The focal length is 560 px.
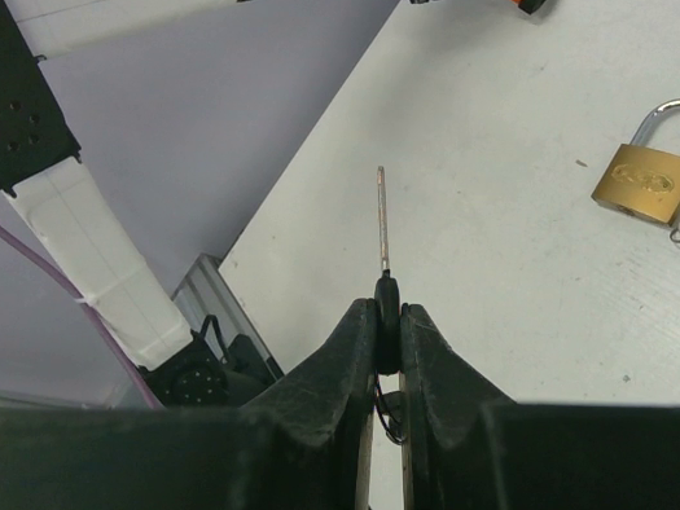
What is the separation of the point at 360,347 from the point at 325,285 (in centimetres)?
52.9

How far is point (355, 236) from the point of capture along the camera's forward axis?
0.631m

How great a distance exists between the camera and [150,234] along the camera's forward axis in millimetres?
794

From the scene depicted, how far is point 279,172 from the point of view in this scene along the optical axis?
2.760 feet

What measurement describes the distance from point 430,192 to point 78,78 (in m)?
0.420

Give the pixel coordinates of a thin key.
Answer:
(382, 212)

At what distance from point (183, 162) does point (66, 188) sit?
0.329 meters

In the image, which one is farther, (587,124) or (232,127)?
(232,127)

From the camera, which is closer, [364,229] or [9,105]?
[9,105]

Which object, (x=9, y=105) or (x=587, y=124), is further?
(x=587, y=124)

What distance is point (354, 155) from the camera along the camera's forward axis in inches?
27.05

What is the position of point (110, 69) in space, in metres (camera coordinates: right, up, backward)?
(-0.262, 0.214, -0.671)

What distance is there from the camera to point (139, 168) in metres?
0.743

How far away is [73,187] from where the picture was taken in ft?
1.467

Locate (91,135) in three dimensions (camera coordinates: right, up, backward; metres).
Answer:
(-0.293, 0.143, -0.698)

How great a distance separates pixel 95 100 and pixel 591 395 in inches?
24.21

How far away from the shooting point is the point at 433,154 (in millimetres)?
590

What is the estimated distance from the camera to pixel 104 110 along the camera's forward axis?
2.263ft
